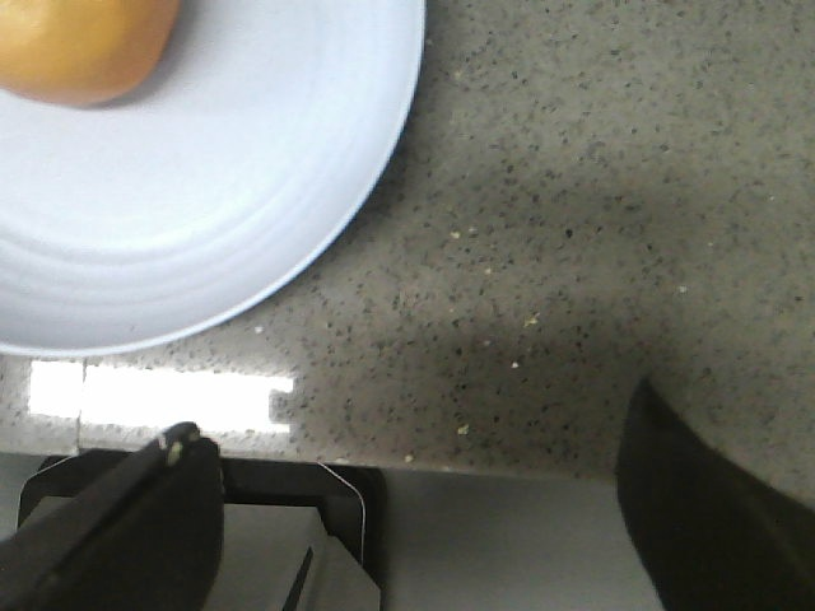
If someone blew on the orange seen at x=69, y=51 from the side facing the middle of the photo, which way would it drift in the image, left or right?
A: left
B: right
A
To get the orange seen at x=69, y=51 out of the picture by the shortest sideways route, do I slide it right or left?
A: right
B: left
B
